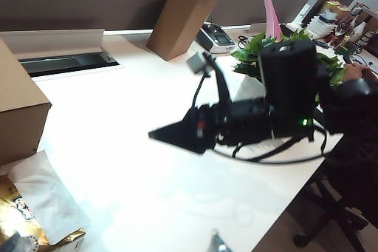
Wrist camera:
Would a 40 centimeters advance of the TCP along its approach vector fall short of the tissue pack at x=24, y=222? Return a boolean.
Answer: False
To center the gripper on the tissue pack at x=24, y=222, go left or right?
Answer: Left
